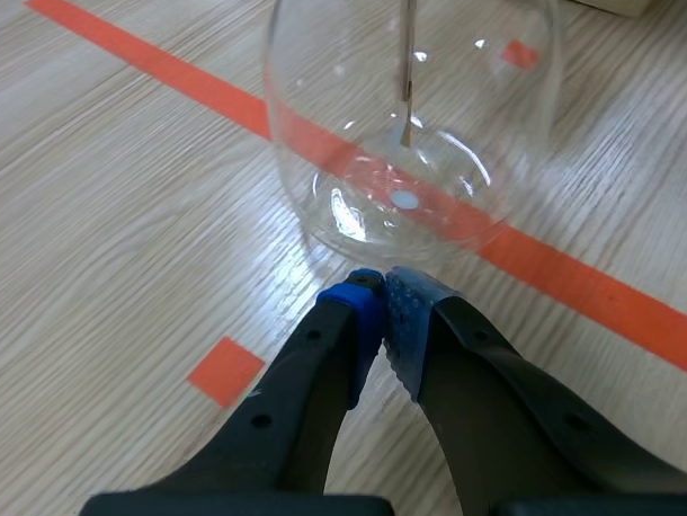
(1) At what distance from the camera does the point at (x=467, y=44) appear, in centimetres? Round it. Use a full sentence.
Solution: From where the picture was taken, the point at (x=467, y=44) is about 24 cm away.
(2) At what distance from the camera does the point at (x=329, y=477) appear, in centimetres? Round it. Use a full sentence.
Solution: From where the picture was taken, the point at (x=329, y=477) is about 13 cm away.
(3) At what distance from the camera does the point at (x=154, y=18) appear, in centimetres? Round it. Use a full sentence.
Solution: From where the picture was taken, the point at (x=154, y=18) is about 29 cm away.
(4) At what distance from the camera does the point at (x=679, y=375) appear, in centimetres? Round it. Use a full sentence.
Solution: From where the picture was taken, the point at (x=679, y=375) is about 14 cm away.
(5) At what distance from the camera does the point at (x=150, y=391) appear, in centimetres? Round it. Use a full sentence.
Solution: From where the picture was taken, the point at (x=150, y=391) is about 15 cm away.
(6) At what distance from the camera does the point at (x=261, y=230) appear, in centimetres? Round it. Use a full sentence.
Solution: From where the picture was taken, the point at (x=261, y=230) is about 19 cm away.
